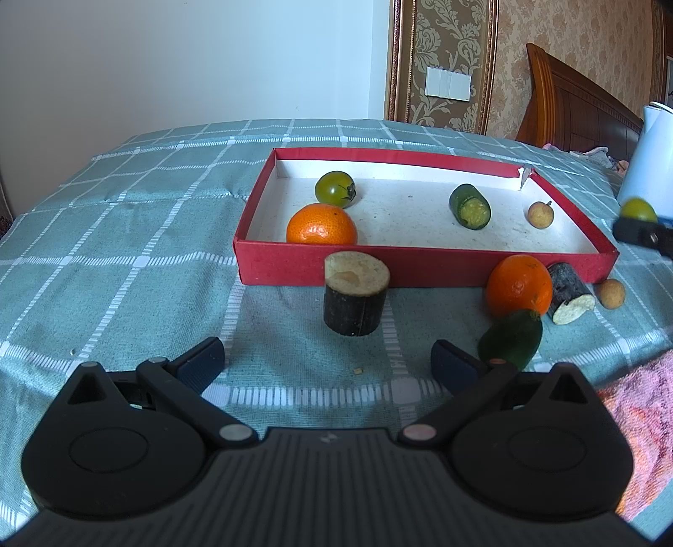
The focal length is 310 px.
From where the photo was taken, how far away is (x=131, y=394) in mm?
81

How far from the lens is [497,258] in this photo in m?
0.17

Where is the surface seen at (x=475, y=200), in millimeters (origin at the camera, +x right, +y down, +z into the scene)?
(126, -56, 242)

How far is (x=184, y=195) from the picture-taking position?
0.978 feet

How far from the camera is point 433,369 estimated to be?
0.13 meters

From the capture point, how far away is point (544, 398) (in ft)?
0.21

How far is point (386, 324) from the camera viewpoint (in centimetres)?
17.1

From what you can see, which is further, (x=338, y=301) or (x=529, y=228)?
(x=529, y=228)

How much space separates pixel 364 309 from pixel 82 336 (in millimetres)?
170

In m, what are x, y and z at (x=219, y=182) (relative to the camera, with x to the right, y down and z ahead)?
(-0.119, -0.091, 0.320)

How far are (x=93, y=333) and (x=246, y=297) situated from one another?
103 mm

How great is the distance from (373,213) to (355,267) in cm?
11.8

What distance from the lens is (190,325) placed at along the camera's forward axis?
0.532 feet

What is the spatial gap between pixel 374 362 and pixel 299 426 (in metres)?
0.05

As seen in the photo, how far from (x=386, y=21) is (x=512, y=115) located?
0.64 m

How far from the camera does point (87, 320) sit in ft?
0.51

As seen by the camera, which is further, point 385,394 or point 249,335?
point 249,335

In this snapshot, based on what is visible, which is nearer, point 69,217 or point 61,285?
point 61,285

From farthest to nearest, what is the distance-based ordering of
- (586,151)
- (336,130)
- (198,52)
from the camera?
(586,151)
(198,52)
(336,130)

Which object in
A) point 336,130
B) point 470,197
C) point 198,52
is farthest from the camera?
point 198,52

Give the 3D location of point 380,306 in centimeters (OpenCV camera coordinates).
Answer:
(2.6, 2.0, 15.4)

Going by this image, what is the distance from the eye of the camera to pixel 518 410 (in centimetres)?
6.0

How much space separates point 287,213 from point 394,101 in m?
0.67
